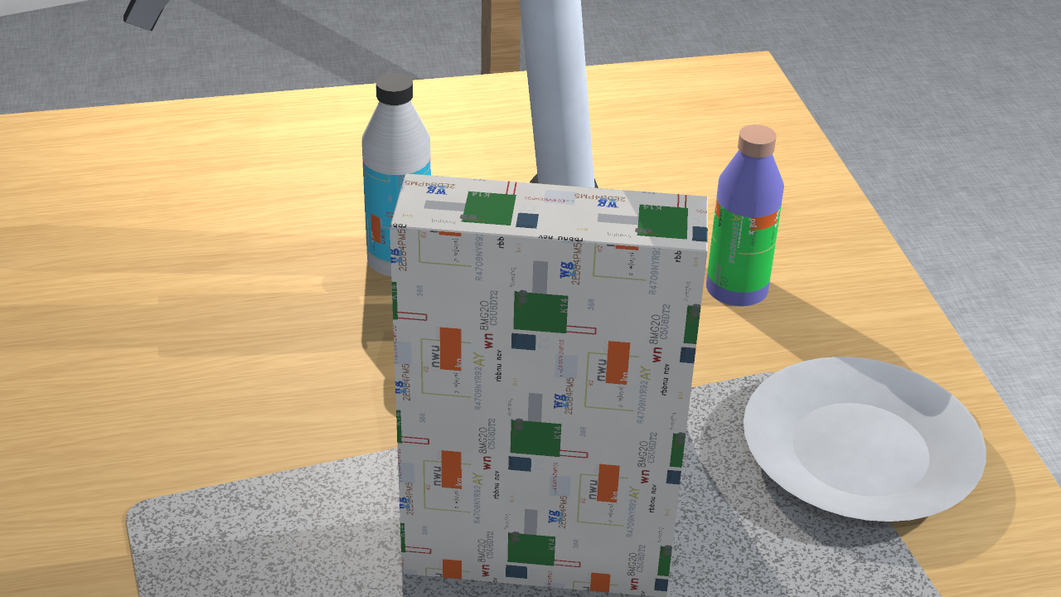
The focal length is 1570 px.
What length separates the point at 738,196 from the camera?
1.284m

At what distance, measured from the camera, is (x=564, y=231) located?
35.97 inches

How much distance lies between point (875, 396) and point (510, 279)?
437 mm

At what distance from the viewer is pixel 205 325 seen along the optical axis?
1.309 metres

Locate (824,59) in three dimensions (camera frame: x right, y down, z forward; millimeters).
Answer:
(576, -469, 3080)

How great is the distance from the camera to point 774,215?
1.300 m

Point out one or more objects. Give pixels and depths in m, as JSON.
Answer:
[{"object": "box", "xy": [543, 379], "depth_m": 0.974}, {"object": "bottle", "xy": [746, 220], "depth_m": 1.294}]

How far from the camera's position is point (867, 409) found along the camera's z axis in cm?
124.0

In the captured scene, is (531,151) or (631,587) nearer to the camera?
(631,587)

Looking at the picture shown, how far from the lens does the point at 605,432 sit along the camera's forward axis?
3.268 ft

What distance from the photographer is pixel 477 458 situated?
1.021m

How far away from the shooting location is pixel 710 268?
1.349 m

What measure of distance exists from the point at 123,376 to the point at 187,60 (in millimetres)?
1860

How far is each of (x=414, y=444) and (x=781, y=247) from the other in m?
0.520

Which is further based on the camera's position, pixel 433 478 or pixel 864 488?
pixel 864 488

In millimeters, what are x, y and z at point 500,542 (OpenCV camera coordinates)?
(-21, 166, 1067)

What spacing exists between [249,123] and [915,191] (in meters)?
1.497

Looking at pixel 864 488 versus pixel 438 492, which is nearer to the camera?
pixel 438 492
